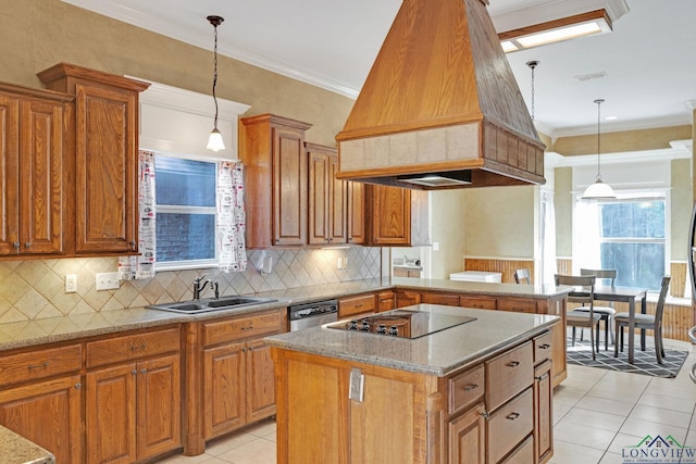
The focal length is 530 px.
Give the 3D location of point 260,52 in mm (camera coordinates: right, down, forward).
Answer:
(-742, -1520, 4527)

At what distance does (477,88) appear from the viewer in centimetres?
225

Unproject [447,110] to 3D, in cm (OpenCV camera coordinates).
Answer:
(42, -52, 227)

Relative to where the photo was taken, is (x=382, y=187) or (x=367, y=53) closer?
(x=367, y=53)

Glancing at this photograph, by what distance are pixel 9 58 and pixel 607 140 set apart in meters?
7.58

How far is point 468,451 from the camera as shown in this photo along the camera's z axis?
2295 mm

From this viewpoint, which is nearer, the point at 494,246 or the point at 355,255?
the point at 355,255

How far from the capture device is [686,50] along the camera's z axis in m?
4.59

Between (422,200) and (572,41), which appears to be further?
(422,200)

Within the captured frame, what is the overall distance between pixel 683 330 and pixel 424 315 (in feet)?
18.1

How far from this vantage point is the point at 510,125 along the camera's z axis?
2.46m

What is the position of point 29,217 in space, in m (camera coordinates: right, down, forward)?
(-1.72, -0.08, 2.88)

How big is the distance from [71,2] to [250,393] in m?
2.84

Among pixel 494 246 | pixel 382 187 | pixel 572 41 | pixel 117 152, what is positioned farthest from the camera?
pixel 494 246

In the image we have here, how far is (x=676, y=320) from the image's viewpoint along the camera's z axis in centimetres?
710

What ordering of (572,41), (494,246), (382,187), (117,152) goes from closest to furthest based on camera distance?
1. (117,152)
2. (572,41)
3. (382,187)
4. (494,246)

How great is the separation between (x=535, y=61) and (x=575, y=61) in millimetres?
390

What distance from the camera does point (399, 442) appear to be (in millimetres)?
2188

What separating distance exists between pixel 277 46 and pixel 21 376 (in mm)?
3044

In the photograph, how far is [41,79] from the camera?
128 inches

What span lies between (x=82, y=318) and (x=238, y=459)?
1310mm

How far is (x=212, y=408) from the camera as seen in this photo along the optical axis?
139 inches

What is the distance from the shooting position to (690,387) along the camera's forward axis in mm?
4988
